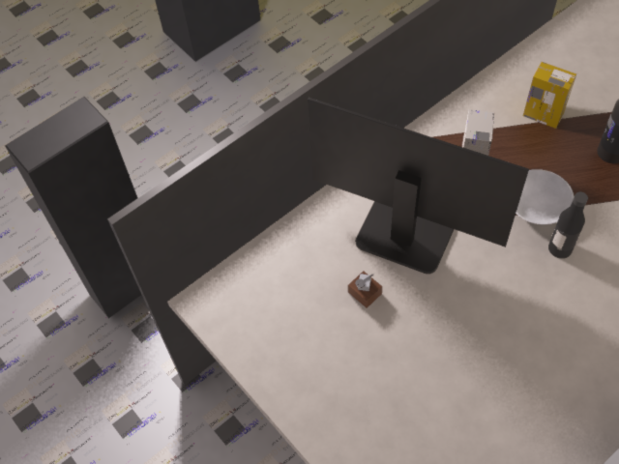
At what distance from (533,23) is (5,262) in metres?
2.07

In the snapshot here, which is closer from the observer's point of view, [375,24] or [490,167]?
[490,167]

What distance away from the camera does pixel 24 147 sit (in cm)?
233.3

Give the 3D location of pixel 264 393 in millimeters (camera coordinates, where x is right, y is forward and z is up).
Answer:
(-104, 1998, -376)

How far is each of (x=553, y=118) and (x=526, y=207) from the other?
11.20 inches

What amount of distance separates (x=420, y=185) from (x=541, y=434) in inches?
24.44

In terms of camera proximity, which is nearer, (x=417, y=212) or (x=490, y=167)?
(x=490, y=167)

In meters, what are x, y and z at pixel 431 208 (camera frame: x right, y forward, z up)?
(0.290, 2.042, 0.056)

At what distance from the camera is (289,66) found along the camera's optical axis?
11.931 ft

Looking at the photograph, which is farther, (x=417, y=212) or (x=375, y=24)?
(x=375, y=24)

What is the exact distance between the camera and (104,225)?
8.768ft

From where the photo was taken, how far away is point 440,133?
2.37 m

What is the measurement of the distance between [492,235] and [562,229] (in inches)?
6.89

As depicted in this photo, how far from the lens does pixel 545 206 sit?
222.7cm

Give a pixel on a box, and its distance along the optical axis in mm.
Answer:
(548, 94), 2272 mm

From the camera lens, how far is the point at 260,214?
248.1 cm

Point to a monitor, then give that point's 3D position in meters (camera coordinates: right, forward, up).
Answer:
[412,186], at (0.234, 1.953, 0.104)

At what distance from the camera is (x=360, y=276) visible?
2.08 metres

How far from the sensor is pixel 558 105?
2.29m
